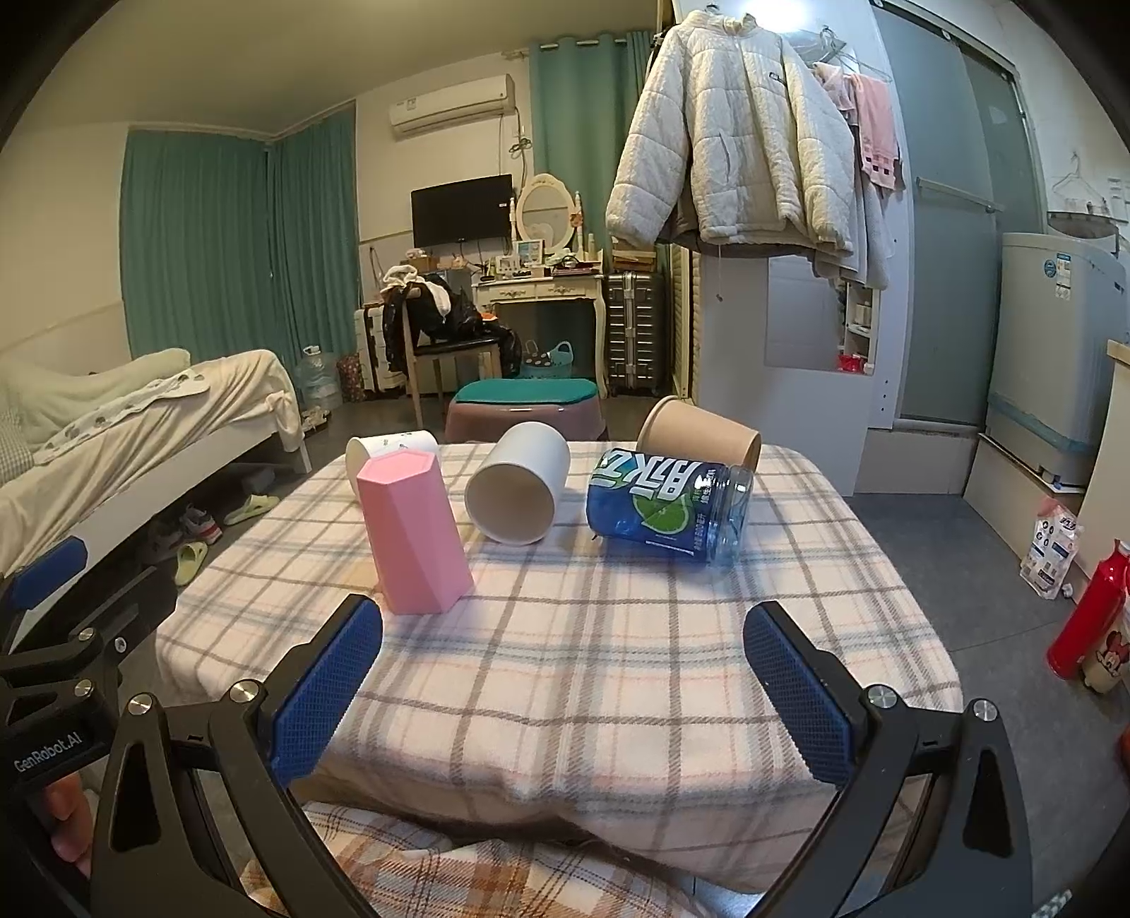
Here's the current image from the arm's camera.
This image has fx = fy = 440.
> If the two objects switched spots, which would shift left in the camera's view, the bottle at pixel column 676, row 505 or the pink cup at pixel column 409, row 521?
A. the pink cup
B. the bottle
B
> Which direction, right or left from the camera's perspective, does the tan paper cup at pixel column 676, row 428 travel if someone pushes it directly toward the pink cup at pixel column 409, row 521?
A. right
B. left
B
